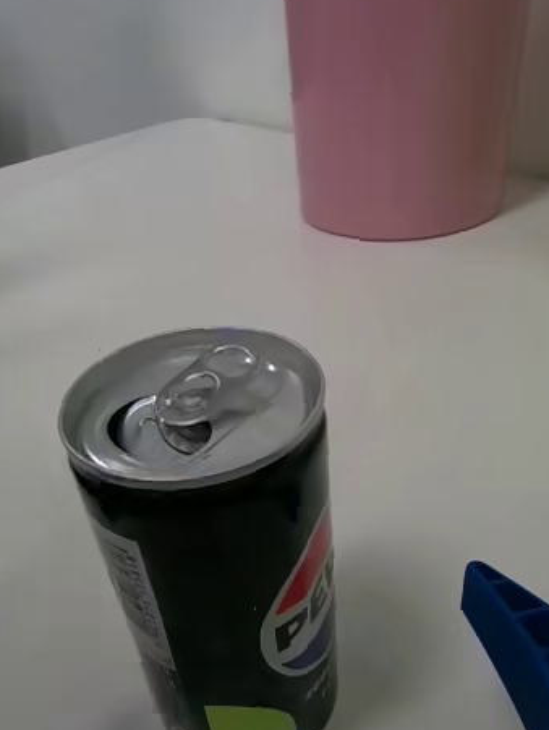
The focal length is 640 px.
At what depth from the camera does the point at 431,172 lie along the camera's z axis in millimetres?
426

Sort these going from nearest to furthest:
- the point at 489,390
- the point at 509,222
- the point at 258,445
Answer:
the point at 258,445, the point at 489,390, the point at 509,222

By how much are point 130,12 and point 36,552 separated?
90.3 centimetres

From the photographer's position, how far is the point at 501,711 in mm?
167

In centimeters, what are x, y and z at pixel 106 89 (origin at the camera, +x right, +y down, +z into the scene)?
(-28.0, -45.7, 106.5)

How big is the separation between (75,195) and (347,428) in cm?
45.9

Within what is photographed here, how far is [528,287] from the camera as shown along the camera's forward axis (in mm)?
374

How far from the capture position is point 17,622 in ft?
0.658

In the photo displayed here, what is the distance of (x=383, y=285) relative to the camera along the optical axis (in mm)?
392

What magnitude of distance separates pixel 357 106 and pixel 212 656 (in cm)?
36.6

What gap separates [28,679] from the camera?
7.17 inches

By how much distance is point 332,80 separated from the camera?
41.1cm

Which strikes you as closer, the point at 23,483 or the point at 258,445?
the point at 258,445

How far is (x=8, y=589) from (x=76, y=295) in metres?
0.247

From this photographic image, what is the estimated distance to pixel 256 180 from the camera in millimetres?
605

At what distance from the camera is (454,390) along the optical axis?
0.965 feet

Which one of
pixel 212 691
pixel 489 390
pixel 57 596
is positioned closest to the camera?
pixel 212 691

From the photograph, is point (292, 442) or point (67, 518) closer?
point (292, 442)

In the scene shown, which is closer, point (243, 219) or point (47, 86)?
point (243, 219)

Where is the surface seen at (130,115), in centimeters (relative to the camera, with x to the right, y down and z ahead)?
(-23.3, -40.2, 103.6)

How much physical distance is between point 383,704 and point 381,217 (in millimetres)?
337

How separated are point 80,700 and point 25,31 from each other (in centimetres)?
135.0

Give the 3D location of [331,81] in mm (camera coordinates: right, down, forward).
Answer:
(35, -177, 412)
